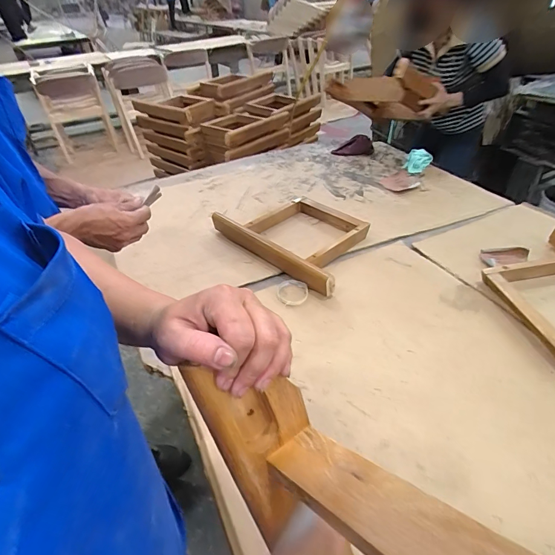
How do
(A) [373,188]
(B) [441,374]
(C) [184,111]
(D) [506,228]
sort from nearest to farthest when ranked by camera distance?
(B) [441,374], (D) [506,228], (A) [373,188], (C) [184,111]

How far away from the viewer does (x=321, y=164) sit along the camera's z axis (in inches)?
63.23

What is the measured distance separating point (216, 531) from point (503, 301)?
40.24 inches

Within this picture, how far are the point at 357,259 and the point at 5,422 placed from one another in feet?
3.144

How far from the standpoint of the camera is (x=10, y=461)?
166 mm

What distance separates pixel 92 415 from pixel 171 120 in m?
2.281

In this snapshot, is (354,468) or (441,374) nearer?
(354,468)

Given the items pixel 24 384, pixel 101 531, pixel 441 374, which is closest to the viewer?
pixel 24 384

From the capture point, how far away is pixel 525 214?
1135 mm

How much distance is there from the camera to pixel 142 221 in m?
0.627

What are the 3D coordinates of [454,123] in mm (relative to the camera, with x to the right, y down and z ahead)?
(780, -679, 1588)

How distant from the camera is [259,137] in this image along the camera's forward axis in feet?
6.275

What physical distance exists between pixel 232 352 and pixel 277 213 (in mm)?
1092

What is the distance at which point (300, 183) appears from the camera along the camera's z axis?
58.24 inches

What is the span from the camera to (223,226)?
3.795 ft

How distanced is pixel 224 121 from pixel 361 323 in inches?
76.98

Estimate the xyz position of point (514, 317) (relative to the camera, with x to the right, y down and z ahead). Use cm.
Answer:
(54.6, 9.3, 82.9)

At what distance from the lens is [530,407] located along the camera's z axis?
2.213 ft

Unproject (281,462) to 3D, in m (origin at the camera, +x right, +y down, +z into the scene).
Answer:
(0.003, 0.141, 0.274)

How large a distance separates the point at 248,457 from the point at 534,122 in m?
2.035

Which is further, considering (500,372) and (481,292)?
(481,292)

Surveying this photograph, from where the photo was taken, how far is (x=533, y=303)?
86.3 cm

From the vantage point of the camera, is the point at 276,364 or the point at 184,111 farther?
the point at 184,111
